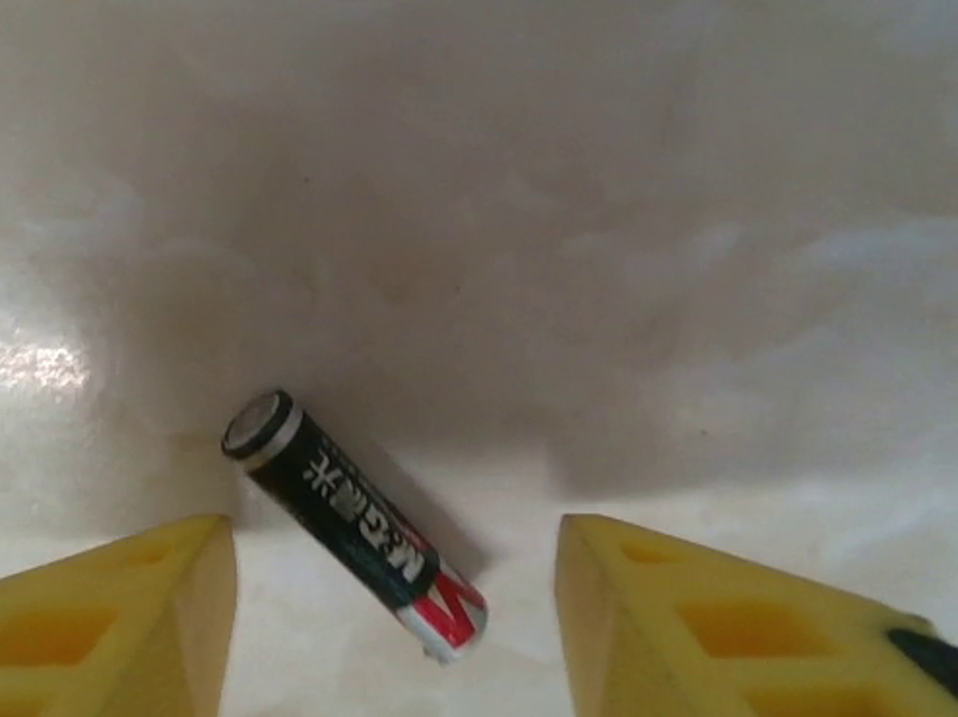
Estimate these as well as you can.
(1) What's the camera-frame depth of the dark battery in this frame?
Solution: Roughly 3.4 in from the viewpoint.
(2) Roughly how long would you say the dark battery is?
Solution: 1.7 in or so.
